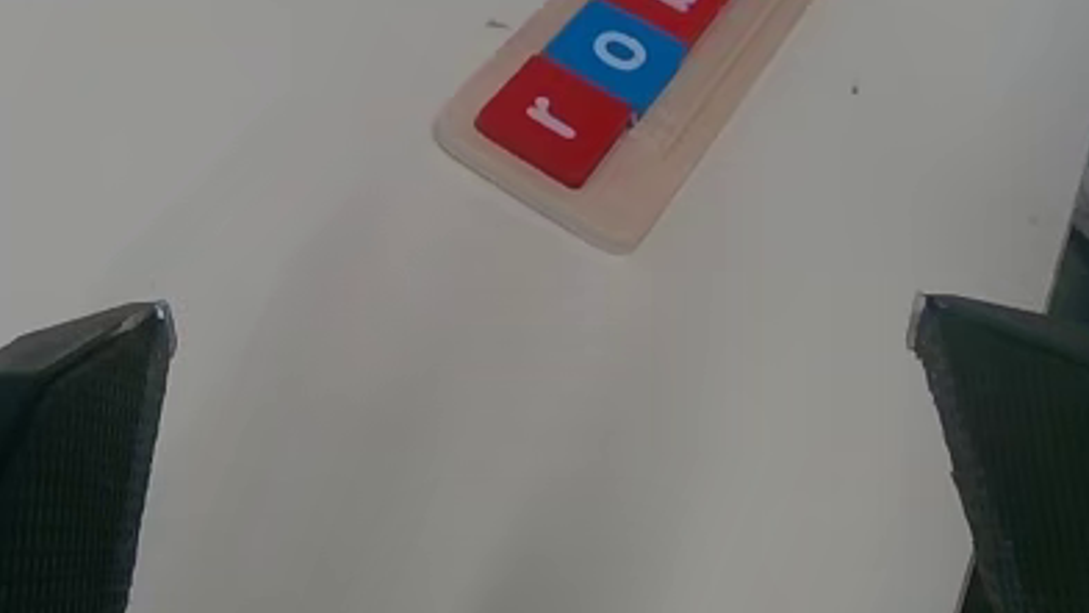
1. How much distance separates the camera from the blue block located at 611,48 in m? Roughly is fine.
0.29 meters
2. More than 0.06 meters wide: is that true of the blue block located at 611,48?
Nope
